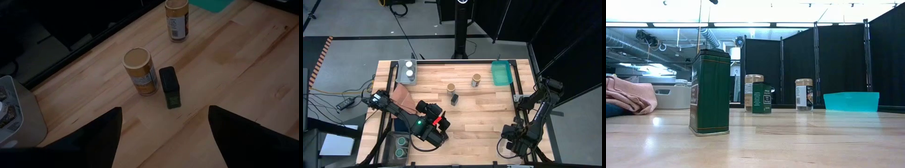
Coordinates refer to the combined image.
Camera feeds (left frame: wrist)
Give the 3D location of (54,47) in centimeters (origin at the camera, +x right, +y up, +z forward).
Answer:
(-125.1, 47.9, 211.0)

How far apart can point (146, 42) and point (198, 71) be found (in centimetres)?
19.4

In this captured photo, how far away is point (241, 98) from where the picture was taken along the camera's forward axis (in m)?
0.347

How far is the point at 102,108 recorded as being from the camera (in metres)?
0.408

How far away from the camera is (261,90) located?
346 millimetres

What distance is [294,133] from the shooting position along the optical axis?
29.1 centimetres

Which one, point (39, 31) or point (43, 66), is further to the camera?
point (39, 31)

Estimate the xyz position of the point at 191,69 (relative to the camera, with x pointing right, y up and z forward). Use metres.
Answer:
(0.108, 0.038, 0.416)

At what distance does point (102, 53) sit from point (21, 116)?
271mm

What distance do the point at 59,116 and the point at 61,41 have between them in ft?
6.140

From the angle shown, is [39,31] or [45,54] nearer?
[45,54]

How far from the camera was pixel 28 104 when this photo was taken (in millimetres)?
407

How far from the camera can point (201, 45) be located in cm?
45.1

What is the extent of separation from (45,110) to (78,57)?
7.59 inches

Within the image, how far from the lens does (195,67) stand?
416 mm

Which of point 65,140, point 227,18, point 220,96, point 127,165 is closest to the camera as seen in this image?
point 65,140

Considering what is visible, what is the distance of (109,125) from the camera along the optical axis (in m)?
0.081

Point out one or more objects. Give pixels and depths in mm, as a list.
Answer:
- tan-lidded jar [140,70]: 314 mm
- small dark tin [170,87]: 304 mm
